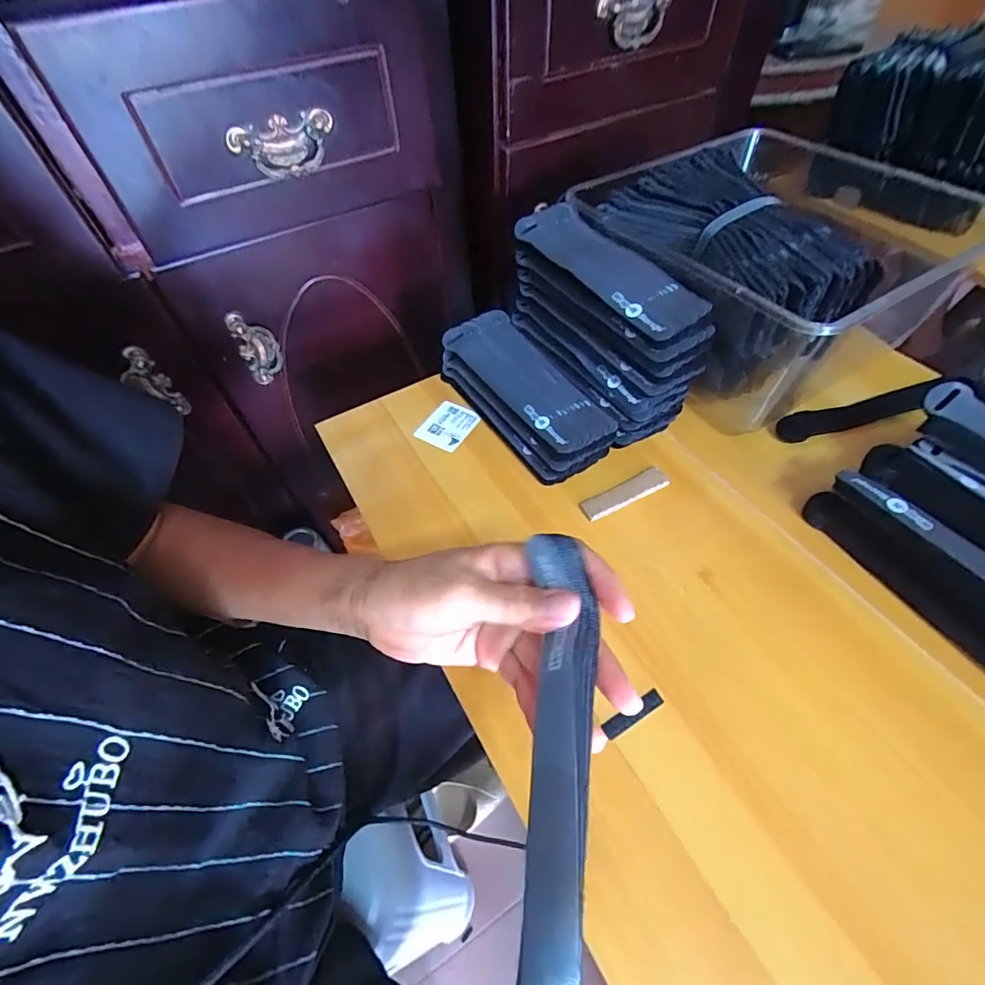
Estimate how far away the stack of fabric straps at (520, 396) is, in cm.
47.4
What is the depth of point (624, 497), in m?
0.425
